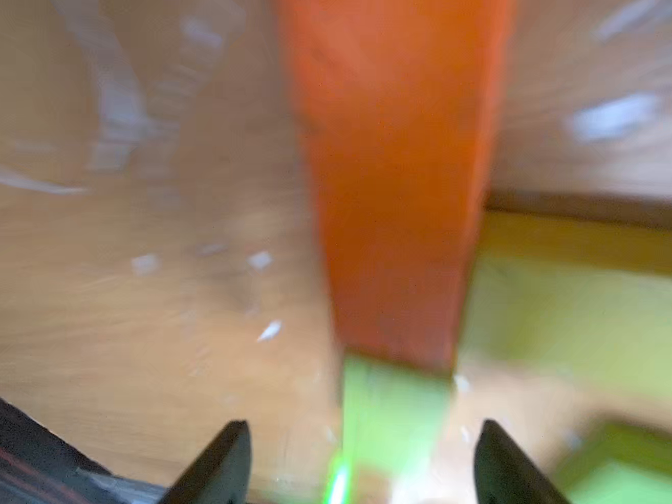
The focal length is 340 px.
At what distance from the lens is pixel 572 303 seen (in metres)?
0.069

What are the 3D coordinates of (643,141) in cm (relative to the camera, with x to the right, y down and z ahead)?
(5.5, -1.8, 5.8)

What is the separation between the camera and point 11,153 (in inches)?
4.24

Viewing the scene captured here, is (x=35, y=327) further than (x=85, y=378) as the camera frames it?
No

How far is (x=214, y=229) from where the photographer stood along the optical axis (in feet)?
0.338

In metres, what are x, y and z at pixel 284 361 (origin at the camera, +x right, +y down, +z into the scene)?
(-0.020, 0.040, 0.138)

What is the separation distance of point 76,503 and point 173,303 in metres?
0.392

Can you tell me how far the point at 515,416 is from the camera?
117mm

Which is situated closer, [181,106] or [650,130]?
[650,130]

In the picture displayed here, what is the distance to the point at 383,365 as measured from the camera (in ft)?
0.320

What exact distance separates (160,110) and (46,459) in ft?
1.418

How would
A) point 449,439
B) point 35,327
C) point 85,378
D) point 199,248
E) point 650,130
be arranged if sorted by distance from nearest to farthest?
1. point 650,130
2. point 199,248
3. point 449,439
4. point 35,327
5. point 85,378

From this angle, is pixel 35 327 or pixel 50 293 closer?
pixel 50 293

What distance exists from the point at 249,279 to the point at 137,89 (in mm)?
57

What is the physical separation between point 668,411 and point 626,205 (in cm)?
7.1

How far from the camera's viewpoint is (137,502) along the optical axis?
39.0cm

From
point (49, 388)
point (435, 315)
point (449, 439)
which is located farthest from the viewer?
point (49, 388)

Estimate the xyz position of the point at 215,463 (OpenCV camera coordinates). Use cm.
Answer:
(-2.7, 4.4, 7.9)

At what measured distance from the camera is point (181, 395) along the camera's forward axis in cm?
18.6

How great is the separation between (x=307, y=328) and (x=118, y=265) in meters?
0.072

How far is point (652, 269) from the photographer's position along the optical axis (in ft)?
0.201

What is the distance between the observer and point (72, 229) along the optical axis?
0.123m

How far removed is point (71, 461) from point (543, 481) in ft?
1.531
